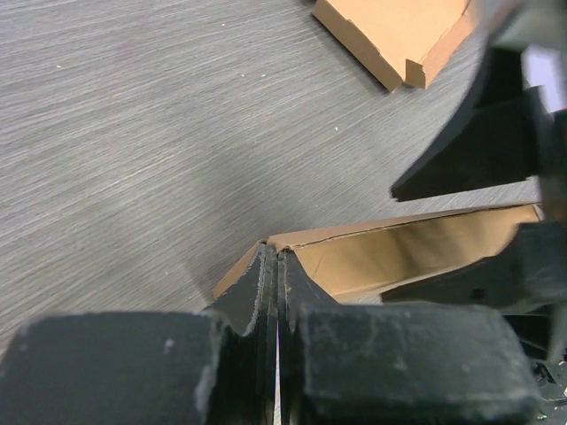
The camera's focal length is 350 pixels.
- Say how far the tool tip is from the box located at <404, 40>.
- ~41 cm
